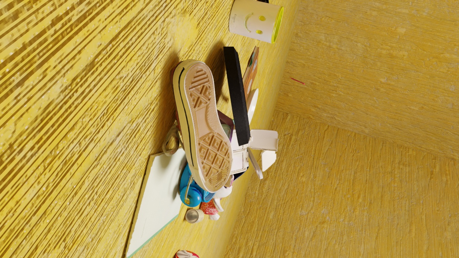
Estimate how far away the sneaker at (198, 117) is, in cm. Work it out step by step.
Edge pixels: (184, 60), (218, 190)
True span across the line of sight ≈ 22.6 cm
Span in the image = √((218 - 184)² + (190 - 60)²) = 134 px
Focal length ≈ 330 px
Distance = focal length · true span / span in the image = 330 · 22.6 / 134 = 55.7 cm
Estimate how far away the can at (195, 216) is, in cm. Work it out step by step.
Edge pixels: (184, 216), (204, 216)
True span across the line of sight ≈ 5.4 cm
Span in the image = 204 - 184 = 20 px
Distance = focal length · true span / span in the image = 330 · 5.4 / 20 = 89.1 cm
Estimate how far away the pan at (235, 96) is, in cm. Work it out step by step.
Edge pixels: (229, 46), (245, 144)
True span across the line of sight ≈ 24.4 cm
Span in the image = √((245 - 229)² + (144 - 46)²) = 99 px
Distance = focal length · true span / span in the image = 330 · 24.4 / 99 = 81.3 cm
